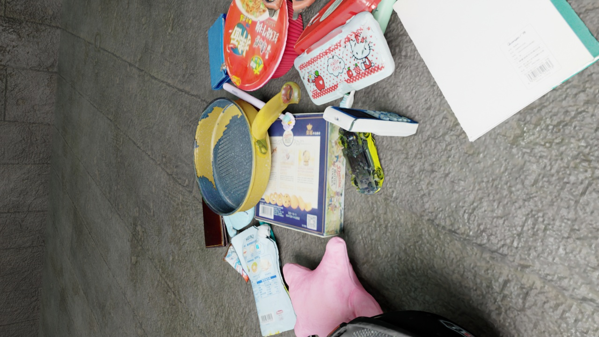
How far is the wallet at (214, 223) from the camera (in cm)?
92.2
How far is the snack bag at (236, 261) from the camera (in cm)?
84.4
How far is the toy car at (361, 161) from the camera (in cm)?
59.4
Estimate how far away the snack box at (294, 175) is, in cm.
69.2
